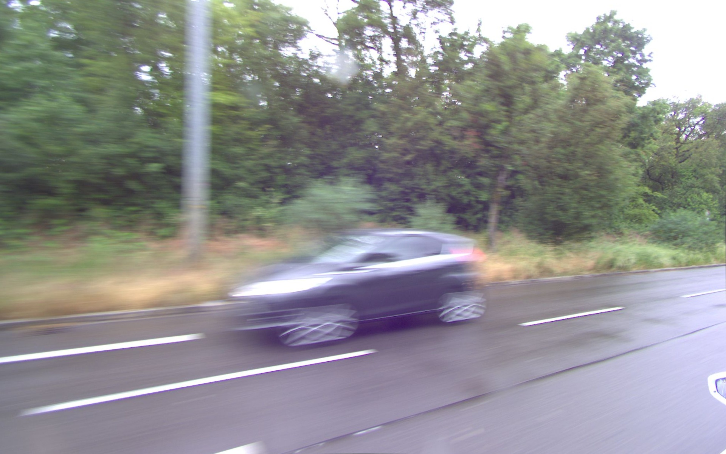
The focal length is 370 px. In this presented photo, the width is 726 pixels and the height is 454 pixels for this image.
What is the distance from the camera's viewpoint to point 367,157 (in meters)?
19.8

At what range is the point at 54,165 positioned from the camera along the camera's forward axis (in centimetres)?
1136

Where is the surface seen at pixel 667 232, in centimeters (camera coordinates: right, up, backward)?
(1555, -14, -1919)

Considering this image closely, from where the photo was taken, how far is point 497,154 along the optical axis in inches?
471

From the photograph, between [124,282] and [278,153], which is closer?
[124,282]

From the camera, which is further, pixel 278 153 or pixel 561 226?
pixel 278 153

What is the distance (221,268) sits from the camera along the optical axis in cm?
811

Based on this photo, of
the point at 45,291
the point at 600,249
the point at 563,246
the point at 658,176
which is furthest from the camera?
the point at 658,176

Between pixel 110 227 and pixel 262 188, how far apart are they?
749cm

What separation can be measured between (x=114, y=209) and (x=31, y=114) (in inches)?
145

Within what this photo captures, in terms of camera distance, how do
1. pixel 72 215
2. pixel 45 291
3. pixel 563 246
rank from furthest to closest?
pixel 563 246, pixel 72 215, pixel 45 291

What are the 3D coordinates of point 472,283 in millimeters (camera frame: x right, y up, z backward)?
(1772, -863, -6159)

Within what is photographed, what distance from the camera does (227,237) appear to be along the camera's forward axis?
1335 centimetres

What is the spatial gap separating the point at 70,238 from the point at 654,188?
176 feet

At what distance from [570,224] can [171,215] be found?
13.9m

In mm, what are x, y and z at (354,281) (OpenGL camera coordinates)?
(-155, -653, -4897)

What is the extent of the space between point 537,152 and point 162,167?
13800 millimetres

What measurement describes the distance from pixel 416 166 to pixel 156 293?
45.9ft

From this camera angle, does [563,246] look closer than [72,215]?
No

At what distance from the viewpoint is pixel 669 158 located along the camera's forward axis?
42692mm

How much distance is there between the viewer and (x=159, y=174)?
1367 centimetres

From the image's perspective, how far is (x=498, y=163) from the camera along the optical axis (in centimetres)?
1190

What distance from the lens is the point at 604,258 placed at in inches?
540
